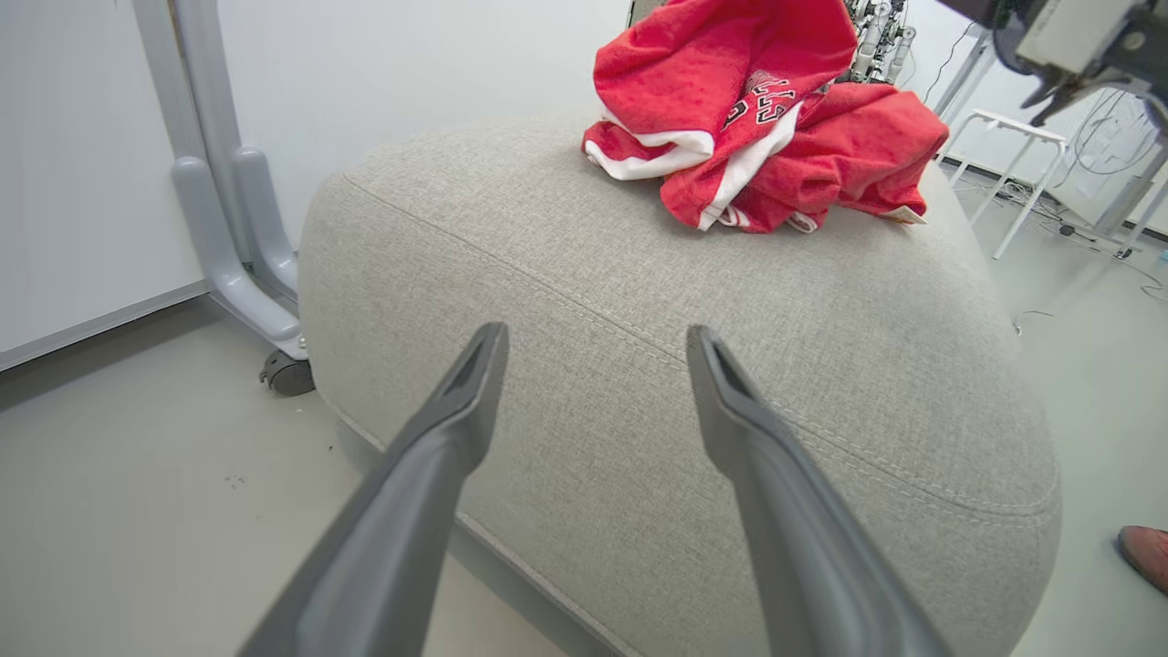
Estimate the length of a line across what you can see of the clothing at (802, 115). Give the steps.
Physical size: about 22.4 cm
Endpoints: (604, 115), (932, 115)
Apparent size = 932 - 604 = 328 px
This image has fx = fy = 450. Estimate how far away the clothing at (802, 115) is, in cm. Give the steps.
Distance = focal length * physical size / apparent size = 450 * 22.4 / 328 = 30.7 cm
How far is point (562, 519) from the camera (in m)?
0.270
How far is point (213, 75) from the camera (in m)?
0.485
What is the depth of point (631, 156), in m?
0.311
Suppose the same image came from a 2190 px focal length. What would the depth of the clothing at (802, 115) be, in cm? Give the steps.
Distance = focal length * physical size / apparent size = 2190 * 22.4 / 328 = 149.6 cm
